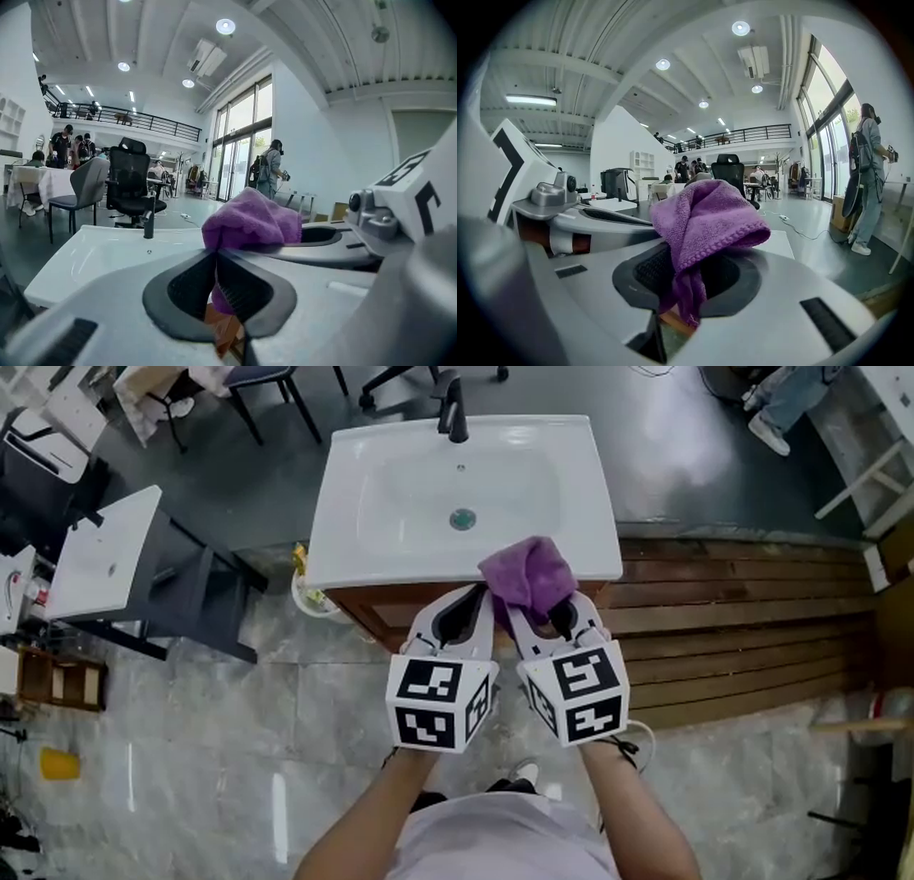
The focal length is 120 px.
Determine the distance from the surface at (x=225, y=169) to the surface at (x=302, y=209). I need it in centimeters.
321 cm
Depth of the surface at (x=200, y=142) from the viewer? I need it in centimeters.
590 cm
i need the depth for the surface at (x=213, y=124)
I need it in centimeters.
549 cm
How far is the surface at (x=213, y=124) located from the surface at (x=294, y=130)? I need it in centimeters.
408 cm
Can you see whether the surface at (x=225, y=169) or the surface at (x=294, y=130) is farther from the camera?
The surface at (x=225, y=169)
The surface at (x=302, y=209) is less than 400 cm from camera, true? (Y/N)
Y
